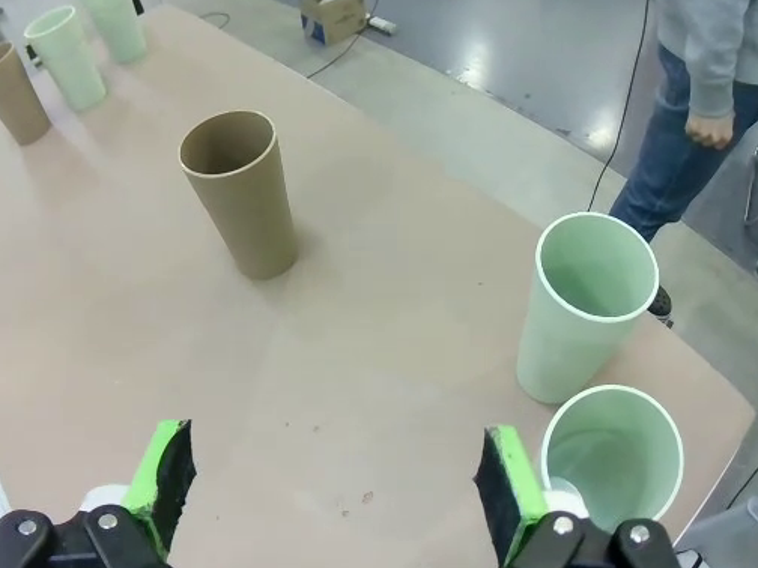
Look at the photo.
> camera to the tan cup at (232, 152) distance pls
Its depth is about 49.9 cm.
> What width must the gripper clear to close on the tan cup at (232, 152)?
Best guess: 7.2 cm.
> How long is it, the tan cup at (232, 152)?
I make the tan cup at (232, 152) about 16.7 cm.
